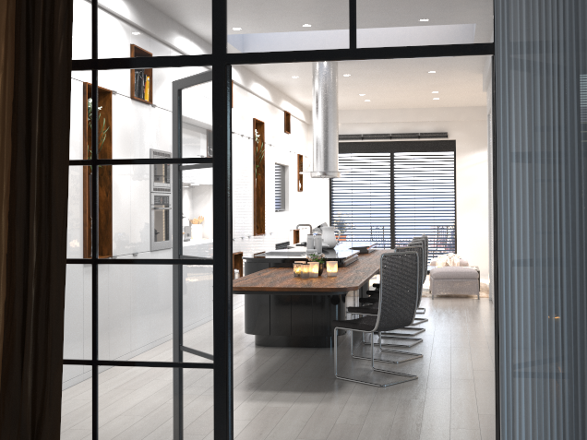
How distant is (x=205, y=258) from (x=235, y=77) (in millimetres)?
7142

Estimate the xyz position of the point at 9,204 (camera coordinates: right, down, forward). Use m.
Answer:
(-1.39, -0.08, 4.04)

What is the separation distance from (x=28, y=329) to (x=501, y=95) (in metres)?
2.45

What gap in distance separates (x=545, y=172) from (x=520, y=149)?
15 centimetres

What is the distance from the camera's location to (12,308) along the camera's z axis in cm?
401

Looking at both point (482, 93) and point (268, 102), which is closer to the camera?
point (268, 102)

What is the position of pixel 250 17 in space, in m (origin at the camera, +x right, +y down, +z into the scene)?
(-0.22, -1.02, 4.09)

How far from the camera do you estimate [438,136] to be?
16.2 meters

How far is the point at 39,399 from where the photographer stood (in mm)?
3950

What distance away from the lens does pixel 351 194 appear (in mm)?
16996

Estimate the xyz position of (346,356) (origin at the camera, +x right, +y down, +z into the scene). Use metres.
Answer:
(0.49, 1.25, 7.55)

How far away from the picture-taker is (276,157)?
13.7 m

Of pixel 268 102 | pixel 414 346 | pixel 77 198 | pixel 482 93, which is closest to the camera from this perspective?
pixel 77 198

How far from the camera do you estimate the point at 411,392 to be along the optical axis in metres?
6.07

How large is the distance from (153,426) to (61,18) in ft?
6.82

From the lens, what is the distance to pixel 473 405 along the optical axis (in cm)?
566

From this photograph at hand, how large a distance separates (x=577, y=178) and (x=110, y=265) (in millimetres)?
2333

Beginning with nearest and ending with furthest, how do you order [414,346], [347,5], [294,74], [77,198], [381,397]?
[347,5] → [77,198] → [381,397] → [414,346] → [294,74]

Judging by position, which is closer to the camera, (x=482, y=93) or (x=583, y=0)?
(x=583, y=0)

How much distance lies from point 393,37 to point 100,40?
152 cm

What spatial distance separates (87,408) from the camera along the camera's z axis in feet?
14.1

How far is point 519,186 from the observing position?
360 centimetres
